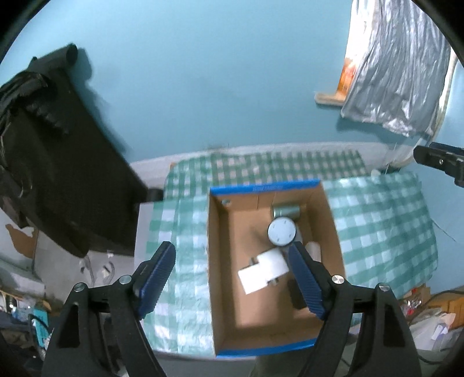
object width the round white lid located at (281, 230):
0.06 meters
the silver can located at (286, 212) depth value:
0.37 meters
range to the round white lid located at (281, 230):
0.35 meters
